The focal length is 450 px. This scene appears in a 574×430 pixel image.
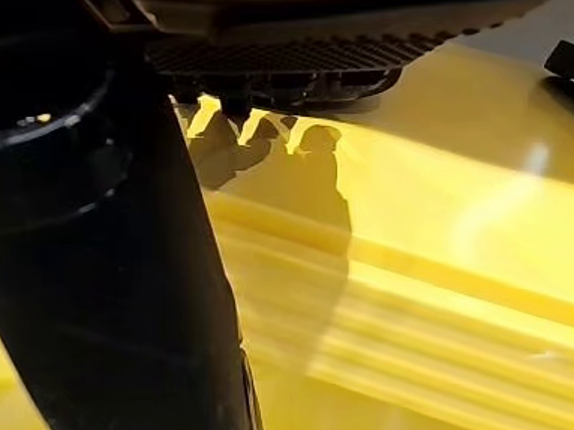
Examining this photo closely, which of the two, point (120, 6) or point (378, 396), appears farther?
point (378, 396)

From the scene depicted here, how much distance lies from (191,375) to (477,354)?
9.5cm

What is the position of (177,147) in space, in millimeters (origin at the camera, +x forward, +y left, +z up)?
(66, 16, 10)

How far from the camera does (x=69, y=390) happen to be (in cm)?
6.7

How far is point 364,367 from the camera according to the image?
0.139 m

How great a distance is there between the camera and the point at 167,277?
66 millimetres

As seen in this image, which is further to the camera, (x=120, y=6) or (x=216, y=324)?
(x=216, y=324)

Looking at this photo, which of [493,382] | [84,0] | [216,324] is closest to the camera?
[84,0]

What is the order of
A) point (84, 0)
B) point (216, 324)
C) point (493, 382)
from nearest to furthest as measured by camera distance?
point (84, 0) → point (216, 324) → point (493, 382)

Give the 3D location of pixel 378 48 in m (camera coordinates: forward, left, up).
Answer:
(0.071, -0.014, 0.026)

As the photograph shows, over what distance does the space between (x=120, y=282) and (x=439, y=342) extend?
105mm

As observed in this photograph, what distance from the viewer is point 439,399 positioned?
141 mm

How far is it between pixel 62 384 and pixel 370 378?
98 mm

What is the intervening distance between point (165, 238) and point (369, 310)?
0.088 m

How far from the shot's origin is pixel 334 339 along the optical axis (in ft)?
0.454

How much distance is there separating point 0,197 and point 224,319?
0.136ft

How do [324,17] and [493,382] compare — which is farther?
[493,382]

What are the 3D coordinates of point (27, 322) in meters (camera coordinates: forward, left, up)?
(0.060, 0.035, -0.014)

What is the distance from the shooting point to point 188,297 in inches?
2.76

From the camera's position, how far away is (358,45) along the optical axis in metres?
0.070

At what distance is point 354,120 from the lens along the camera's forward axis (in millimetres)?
198

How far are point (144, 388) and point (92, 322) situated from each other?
0.049 ft

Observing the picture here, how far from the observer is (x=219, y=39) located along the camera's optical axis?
61mm
